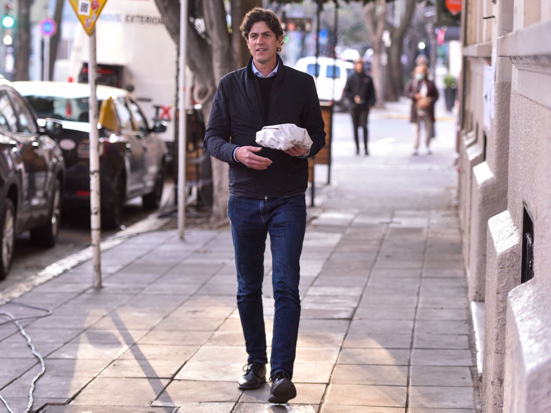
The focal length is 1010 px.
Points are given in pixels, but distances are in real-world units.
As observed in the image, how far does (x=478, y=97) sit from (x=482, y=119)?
3.68 feet

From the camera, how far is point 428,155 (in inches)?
897

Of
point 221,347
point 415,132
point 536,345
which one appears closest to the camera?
point 536,345

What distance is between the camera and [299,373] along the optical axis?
220 inches

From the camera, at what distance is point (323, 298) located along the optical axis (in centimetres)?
770

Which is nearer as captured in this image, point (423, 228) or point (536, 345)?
point (536, 345)

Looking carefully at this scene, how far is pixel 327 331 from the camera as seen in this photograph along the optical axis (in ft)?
21.8

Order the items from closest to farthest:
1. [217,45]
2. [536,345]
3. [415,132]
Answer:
1. [536,345]
2. [217,45]
3. [415,132]

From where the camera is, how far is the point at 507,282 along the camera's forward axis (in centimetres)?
370

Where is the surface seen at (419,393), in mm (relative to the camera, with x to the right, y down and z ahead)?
(739, 961, 5177)

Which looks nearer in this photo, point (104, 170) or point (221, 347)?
point (221, 347)

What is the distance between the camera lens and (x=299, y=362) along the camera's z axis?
5.83 metres

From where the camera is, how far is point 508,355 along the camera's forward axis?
2832 mm

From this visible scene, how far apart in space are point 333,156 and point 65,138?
10.9 metres

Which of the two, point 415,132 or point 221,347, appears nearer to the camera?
point 221,347

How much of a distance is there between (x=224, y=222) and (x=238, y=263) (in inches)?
264

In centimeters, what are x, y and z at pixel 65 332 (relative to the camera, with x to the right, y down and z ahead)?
(-140, 84, 669)

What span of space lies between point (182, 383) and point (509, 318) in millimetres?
2982

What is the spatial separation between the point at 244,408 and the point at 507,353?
7.52 feet

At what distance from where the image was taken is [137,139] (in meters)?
13.2

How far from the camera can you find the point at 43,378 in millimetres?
5559

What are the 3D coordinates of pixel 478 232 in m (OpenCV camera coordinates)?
(1.28, 0.16, 6.36)

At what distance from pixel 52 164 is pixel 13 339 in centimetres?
423
